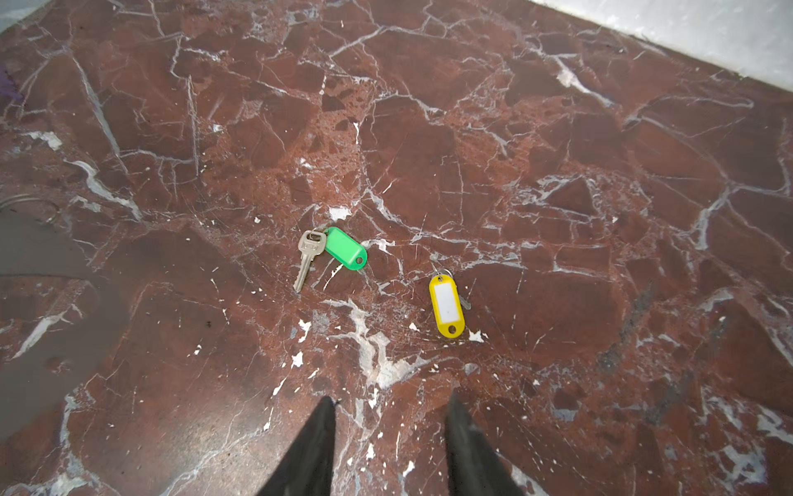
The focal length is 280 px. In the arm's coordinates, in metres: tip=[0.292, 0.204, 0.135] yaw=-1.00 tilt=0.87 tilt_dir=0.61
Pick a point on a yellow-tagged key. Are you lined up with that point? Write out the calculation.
Yellow-tagged key: at (450, 321)
Where the gripper would land if lowered straight down: (391, 392)
Gap right in the image ≈ 0.047 m
Gap up in the image ≈ 0.048 m
Image right, in the arm's axes = (cos(yaw), sin(yaw)) = (cos(-1.00), sin(-1.00)) = (0.540, -0.841)
Image up, in the arm's axes = (-sin(yaw), cos(yaw)) = (0.841, 0.540)
Move = gap right * image right + gap up * image up = 0.047 * (0.540, -0.841) + 0.048 * (0.841, 0.540) = (0.066, -0.014) m
Goal = tip + move = (0.292, 0.204) + (0.066, -0.014) = (0.358, 0.190) m
Distance to move = sqrt(0.066^2 + (-0.014)^2) = 0.067 m
Lined up (within 0.02 m)? 0.067 >= 0.02, so no
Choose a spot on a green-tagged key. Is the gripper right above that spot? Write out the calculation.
Green-tagged key: at (343, 246)
Where the gripper would land if lowered straight down: (391, 392)
Gap right in the image ≈ -0.043 m
Gap up in the image ≈ 0.109 m
Image right, in the arm's axes = (cos(yaw), sin(yaw)) = (cos(-1.00), sin(-1.00)) = (0.540, -0.841)
Image up, in the arm's axes = (-sin(yaw), cos(yaw)) = (0.841, 0.540)
Move = gap right * image right + gap up * image up = -0.043 * (0.540, -0.841) + 0.109 * (0.841, 0.540) = (0.068, 0.095) m
Goal = tip + move = (0.292, 0.204) + (0.068, 0.095) = (0.360, 0.299) m
Distance to move = sqrt(0.068^2 + 0.095^2) = 0.117 m
Lined up (within 0.02 m)? 0.117 >= 0.02, so no
